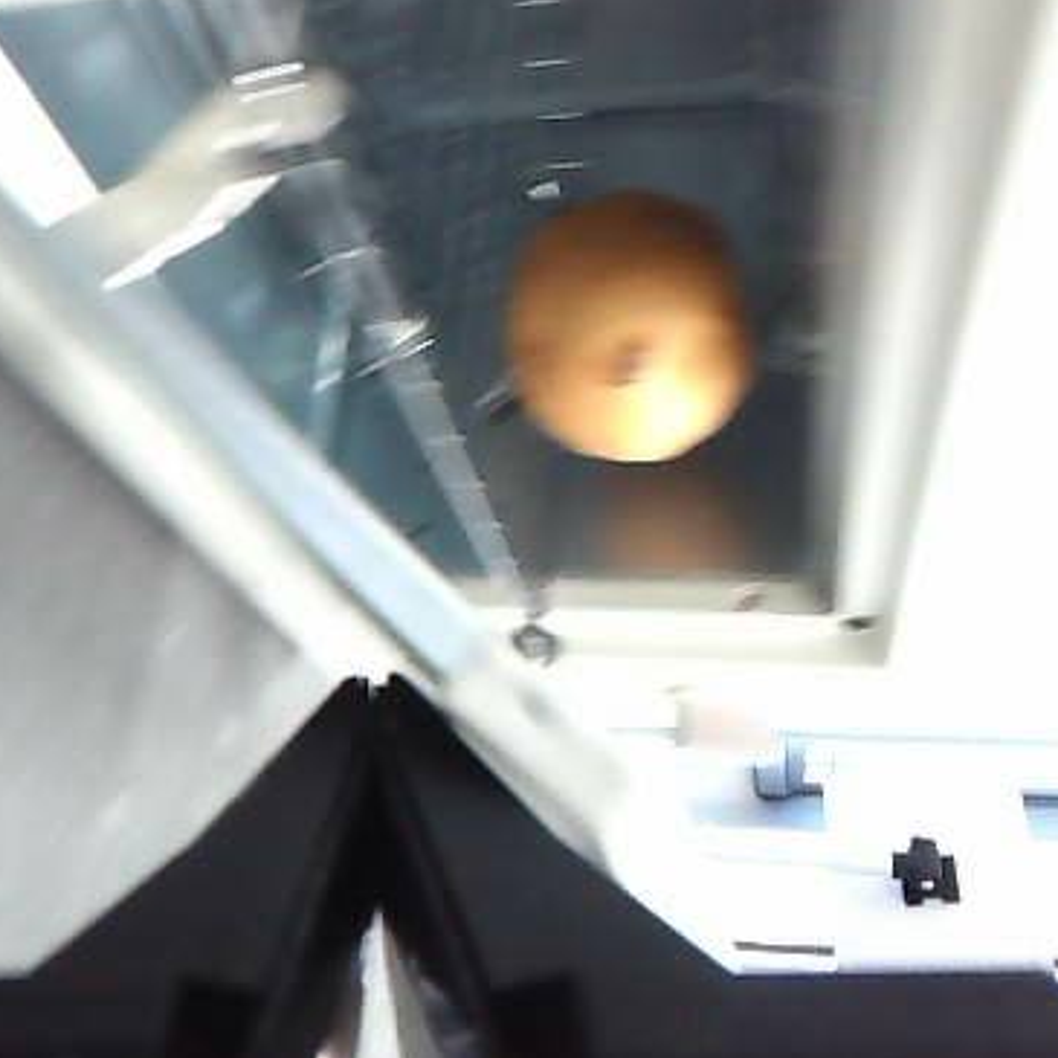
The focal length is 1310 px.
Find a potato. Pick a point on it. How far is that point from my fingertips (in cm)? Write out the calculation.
Where the fingertips would meet: at (383, 767), depth ≈ 12.3 cm
Potato: at (633, 326), depth ≈ 30.2 cm
Forward = object depth - fingertip depth = 30.2 - 12.3 = 17.9 cm
Right of the fingertips ≈ 5.9 cm
Down from the fingertips ≈ -5.8 cm
Total distance = √(forward² + right² + down²) = √(17.9² + 5.9² + (-5.8)²) = 19.7 cm
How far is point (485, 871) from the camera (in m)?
0.09
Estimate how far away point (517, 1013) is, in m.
0.07
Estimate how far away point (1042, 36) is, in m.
0.17
